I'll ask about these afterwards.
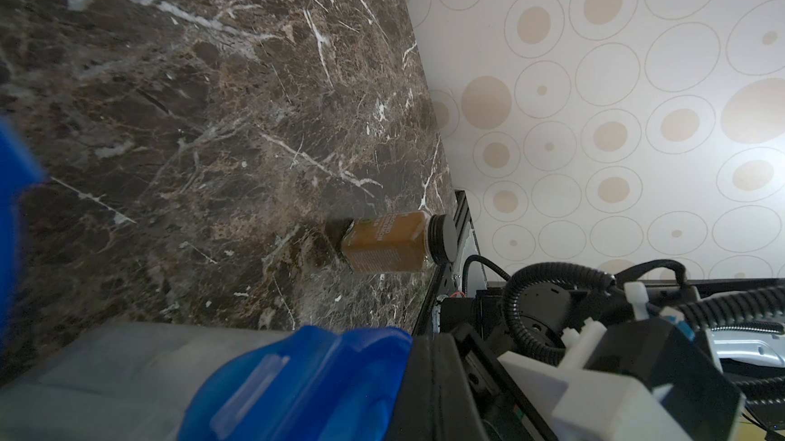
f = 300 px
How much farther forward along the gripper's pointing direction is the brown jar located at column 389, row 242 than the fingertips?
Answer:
Roughly 15.9cm.
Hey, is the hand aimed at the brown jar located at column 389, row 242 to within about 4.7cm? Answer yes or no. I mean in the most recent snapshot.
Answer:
No.
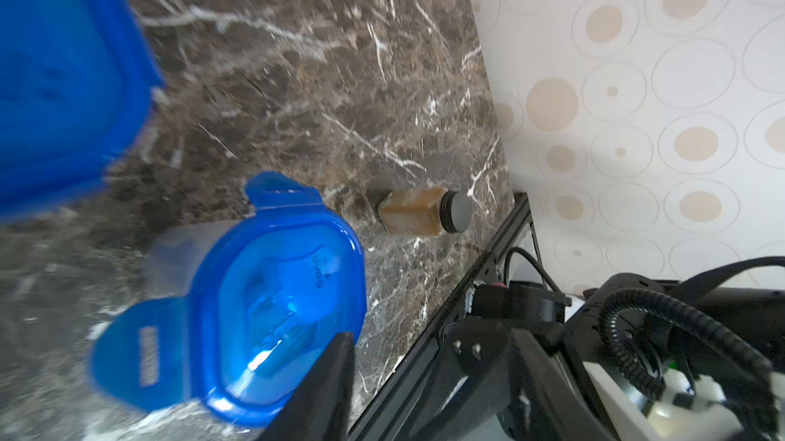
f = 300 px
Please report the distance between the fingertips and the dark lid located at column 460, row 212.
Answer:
Roughly 22.7cm.
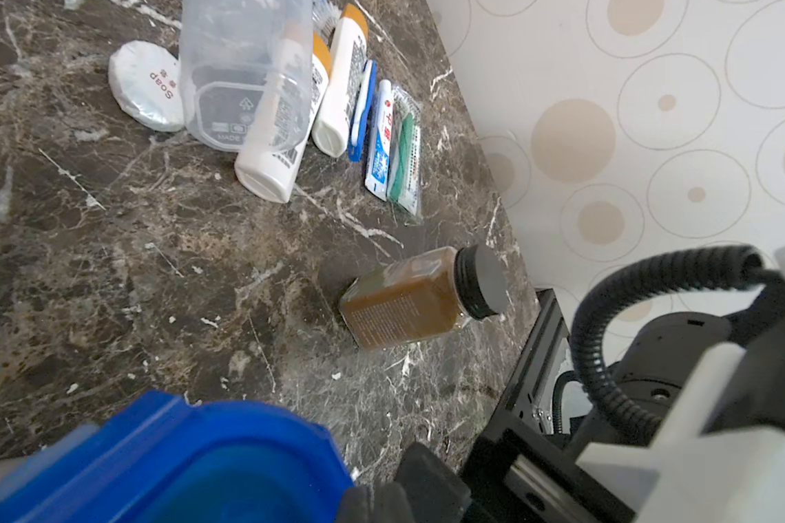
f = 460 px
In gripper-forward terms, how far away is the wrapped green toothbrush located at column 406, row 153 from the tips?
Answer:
Roughly 35.2cm.
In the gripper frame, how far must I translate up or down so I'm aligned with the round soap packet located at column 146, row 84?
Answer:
Up: 5.2cm.
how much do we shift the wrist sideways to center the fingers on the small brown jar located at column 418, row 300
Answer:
Right: 3.1cm.
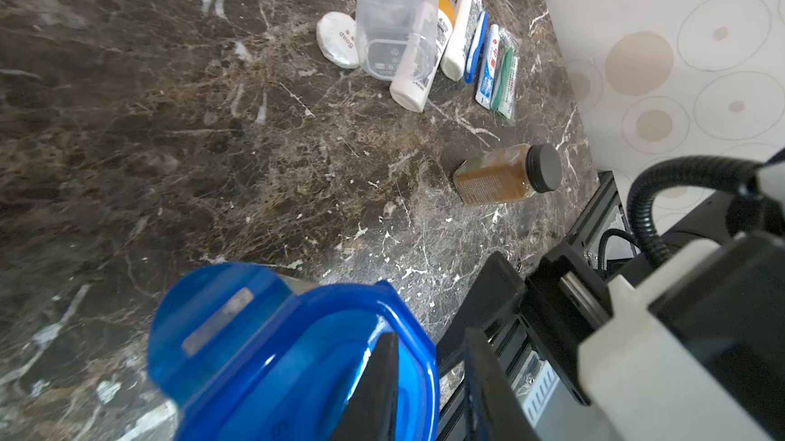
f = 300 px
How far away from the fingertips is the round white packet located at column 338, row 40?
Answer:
Roughly 24.6cm.
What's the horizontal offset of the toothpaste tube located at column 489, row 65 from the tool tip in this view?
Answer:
Right: 7.6cm.
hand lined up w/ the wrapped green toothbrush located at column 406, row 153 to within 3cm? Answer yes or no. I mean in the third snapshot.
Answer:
No.
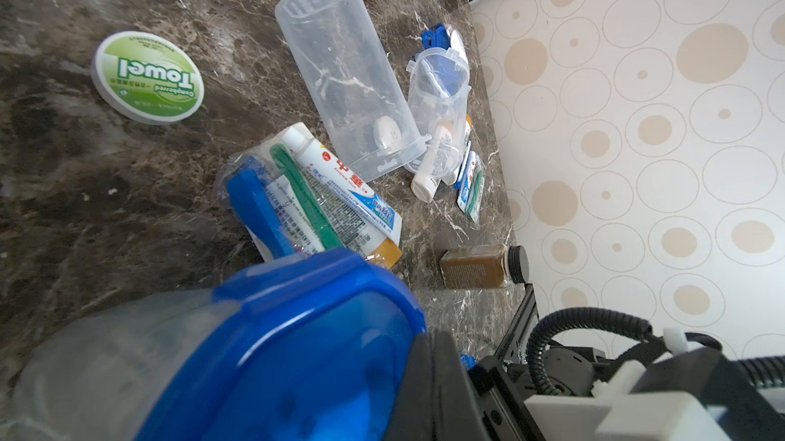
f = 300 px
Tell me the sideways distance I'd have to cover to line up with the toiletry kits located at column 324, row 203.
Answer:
Left: 7.1cm.
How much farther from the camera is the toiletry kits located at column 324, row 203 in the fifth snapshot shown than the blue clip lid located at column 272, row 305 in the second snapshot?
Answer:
7.1cm.
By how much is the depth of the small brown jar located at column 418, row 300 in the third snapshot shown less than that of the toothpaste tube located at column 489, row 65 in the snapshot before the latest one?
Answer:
10.5cm.
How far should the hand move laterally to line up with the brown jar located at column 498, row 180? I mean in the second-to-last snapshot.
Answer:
Right: 6.8cm.
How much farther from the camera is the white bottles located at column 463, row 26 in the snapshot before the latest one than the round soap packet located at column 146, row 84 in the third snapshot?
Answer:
10.2cm.
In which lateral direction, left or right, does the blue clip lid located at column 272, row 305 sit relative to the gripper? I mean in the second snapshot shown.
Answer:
Left.
